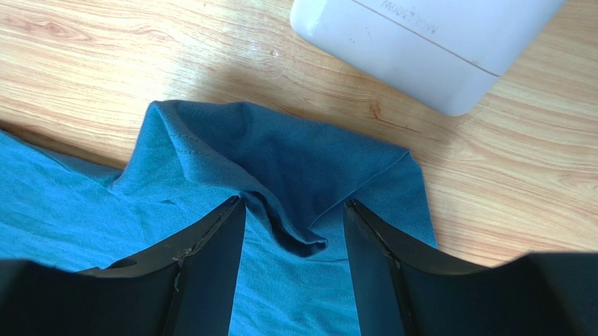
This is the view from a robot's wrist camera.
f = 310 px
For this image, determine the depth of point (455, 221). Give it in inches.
6.5 inches

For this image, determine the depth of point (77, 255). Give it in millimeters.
276 millimeters

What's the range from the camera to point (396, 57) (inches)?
3.1 inches

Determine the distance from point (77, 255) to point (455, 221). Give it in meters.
0.307 meters

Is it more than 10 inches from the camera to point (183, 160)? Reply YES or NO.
NO

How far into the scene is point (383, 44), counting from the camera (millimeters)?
78 millimeters

